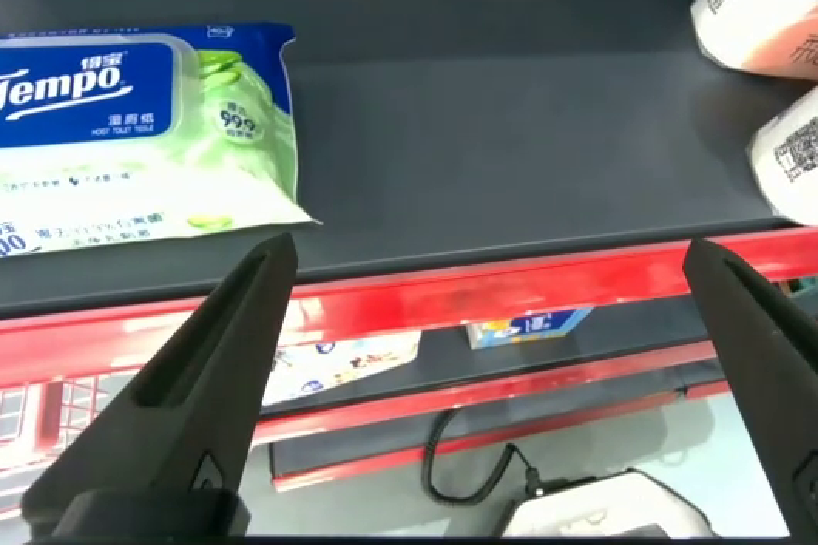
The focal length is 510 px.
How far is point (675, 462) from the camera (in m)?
1.171
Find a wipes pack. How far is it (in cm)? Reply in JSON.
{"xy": [128, 136], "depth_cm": 22.3}
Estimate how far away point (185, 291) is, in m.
0.258
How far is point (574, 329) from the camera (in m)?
0.716
